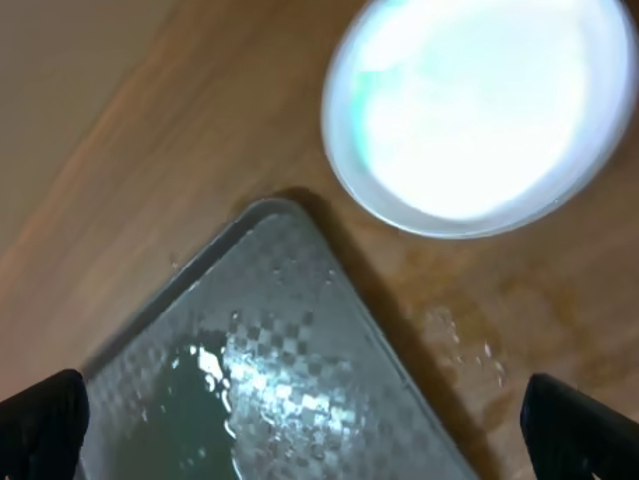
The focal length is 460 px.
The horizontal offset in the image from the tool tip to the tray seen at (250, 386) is 4.7 cm to the left.
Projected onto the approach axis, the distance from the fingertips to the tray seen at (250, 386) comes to 22.0 cm.
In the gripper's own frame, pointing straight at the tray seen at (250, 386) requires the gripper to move down.
